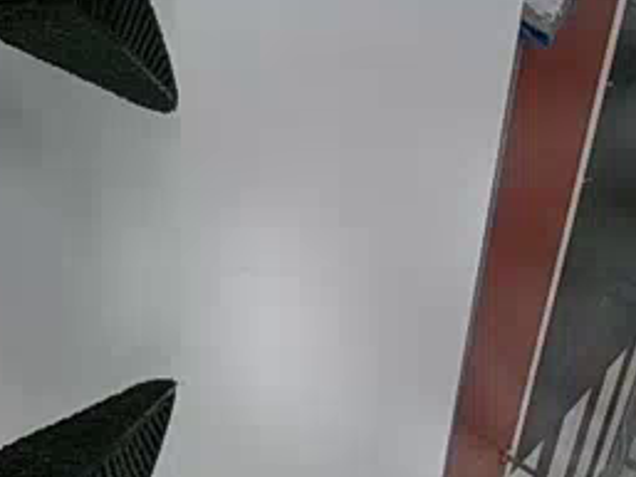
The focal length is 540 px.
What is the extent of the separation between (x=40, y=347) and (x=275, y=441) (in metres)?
0.170

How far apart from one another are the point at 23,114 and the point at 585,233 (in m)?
3.329

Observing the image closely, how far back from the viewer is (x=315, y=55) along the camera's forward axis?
271 mm

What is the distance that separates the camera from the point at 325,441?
386mm

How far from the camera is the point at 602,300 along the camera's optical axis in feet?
12.300

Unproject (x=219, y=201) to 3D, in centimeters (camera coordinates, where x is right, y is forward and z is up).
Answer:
(-4.6, 26.1, 1.7)

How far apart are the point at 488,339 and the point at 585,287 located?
1.233 m

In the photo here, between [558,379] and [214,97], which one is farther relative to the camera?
[558,379]

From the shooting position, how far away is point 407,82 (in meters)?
0.321

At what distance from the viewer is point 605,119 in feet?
8.979

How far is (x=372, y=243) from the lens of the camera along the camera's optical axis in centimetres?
34.9

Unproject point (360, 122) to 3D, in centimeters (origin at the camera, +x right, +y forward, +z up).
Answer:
(2.5, 30.5, 6.6)

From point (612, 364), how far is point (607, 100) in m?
2.945

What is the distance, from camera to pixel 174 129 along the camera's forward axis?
0.235 m

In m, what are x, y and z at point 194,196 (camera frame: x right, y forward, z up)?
(-0.055, 0.251, 0.019)

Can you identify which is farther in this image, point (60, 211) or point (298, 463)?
point (298, 463)

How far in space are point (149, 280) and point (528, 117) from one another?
86.08 inches

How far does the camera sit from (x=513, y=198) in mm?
2286

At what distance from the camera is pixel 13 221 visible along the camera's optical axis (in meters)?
0.206

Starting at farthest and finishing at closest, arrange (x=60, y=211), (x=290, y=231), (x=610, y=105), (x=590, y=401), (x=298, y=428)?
(x=590, y=401), (x=610, y=105), (x=298, y=428), (x=290, y=231), (x=60, y=211)

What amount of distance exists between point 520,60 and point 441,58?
6.077 ft

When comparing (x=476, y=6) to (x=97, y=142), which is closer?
(x=97, y=142)

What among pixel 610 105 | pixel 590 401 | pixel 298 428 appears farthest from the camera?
pixel 590 401
